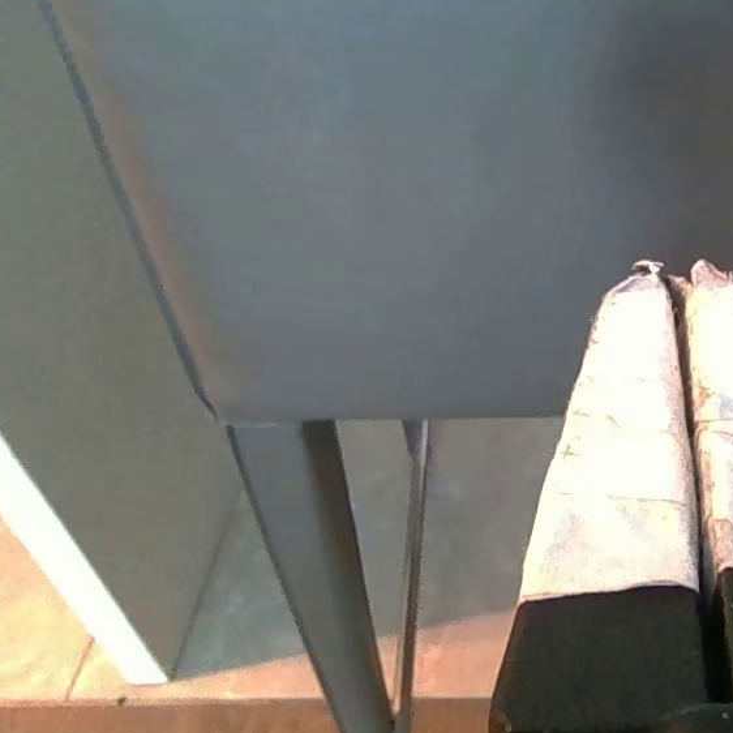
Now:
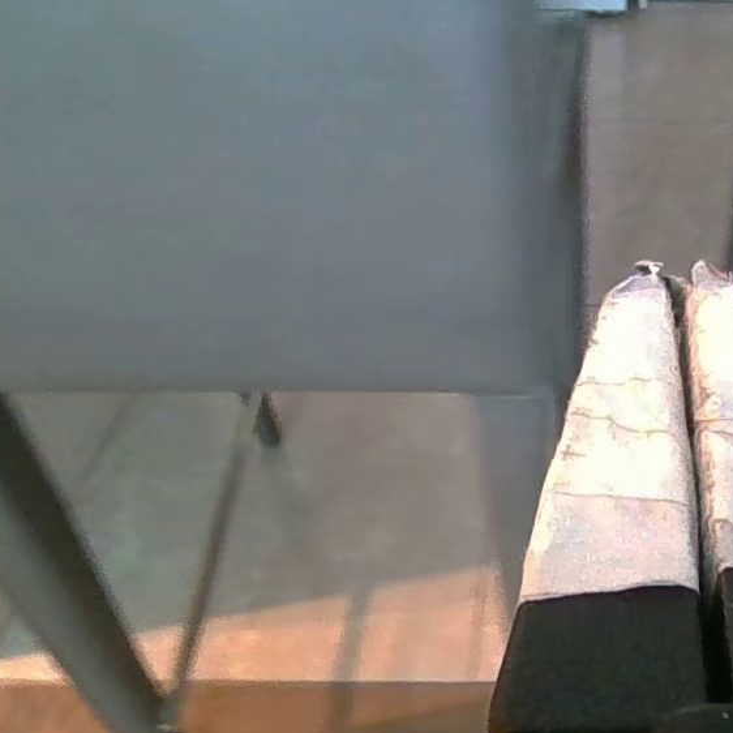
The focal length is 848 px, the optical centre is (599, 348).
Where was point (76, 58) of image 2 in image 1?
[597, 83]
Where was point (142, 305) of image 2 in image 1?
[552, 331]
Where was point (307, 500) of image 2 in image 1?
[468, 512]
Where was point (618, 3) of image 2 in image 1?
hidden
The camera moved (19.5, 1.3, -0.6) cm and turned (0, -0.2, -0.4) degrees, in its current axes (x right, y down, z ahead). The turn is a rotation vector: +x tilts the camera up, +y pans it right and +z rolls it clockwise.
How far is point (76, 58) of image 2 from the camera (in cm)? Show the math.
Same point in image 1: (597, 83)
Lens distortion: too large to triangulate
Depth by eye ≈ 30.9 cm
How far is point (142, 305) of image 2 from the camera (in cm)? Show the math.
Same point in image 1: (552, 331)
Lens distortion: small
With the camera's turn undone = (552, 331) rotated by (0, 0.2, 0.4) degrees = (555, 331)
Parallax in x = 555 - 142 = 413 px
Pixels from centre = 555 - 599 = -44 px
Depth = (focal length * move right - pixels from centre * move ahead) / parallax = (848 * 19.5 - (-44) * (-0.6)) / 413 = (16536 - 26.4) / 413 = 16509.6 / 413 = 40.0 cm
